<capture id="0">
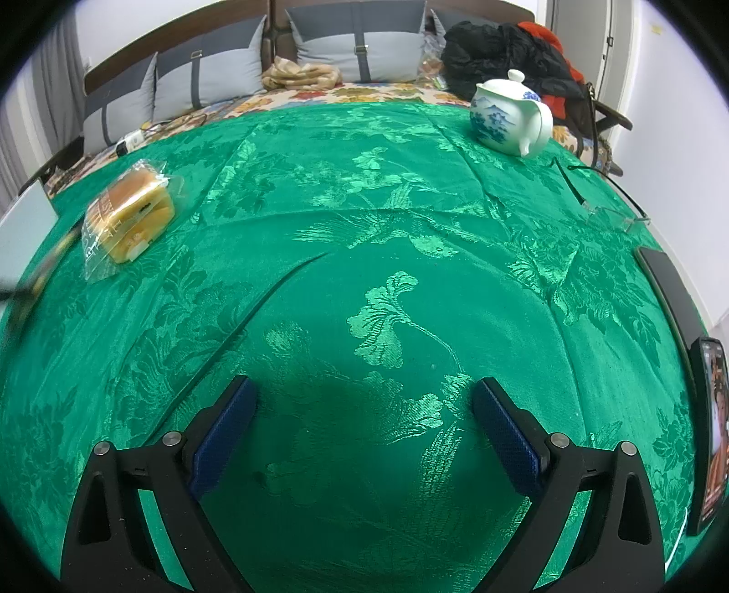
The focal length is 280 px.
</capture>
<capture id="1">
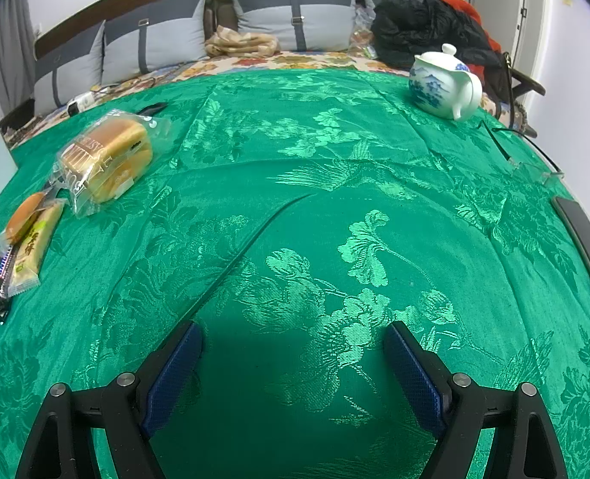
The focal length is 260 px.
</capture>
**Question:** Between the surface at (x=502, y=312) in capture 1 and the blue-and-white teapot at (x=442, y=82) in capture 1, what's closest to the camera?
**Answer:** The surface at (x=502, y=312) in capture 1

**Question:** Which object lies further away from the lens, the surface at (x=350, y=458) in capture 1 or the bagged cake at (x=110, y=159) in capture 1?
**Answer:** The bagged cake at (x=110, y=159) in capture 1

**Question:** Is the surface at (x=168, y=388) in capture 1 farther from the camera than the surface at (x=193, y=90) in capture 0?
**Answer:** Nope

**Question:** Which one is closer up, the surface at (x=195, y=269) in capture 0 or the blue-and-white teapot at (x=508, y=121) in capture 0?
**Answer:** The surface at (x=195, y=269) in capture 0

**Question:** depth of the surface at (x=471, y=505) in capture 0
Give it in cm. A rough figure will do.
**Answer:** ~8 centimeters

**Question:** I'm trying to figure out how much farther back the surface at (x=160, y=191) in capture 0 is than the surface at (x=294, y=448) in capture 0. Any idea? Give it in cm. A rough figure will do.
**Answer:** ~6 centimeters

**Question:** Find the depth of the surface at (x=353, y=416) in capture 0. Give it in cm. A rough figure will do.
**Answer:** ~11 centimeters

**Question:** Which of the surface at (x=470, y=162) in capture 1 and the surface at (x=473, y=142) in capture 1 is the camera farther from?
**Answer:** The surface at (x=473, y=142) in capture 1

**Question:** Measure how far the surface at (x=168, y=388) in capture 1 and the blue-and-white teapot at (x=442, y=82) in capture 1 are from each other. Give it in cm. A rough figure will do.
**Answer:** ~38 centimeters

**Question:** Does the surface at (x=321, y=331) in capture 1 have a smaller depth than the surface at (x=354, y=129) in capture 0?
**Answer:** Yep

